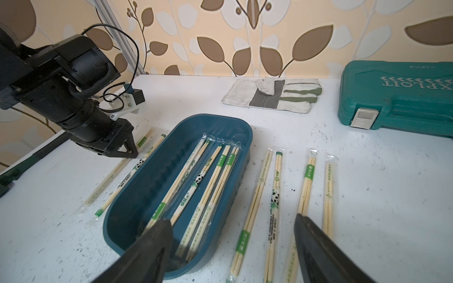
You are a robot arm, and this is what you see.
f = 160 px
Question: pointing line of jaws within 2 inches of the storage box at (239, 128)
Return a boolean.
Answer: true

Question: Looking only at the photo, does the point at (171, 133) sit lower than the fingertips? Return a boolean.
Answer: False.

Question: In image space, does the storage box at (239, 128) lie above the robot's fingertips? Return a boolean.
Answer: True.

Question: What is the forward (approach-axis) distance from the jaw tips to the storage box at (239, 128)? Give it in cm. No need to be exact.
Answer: That'd be 23 centimeters.

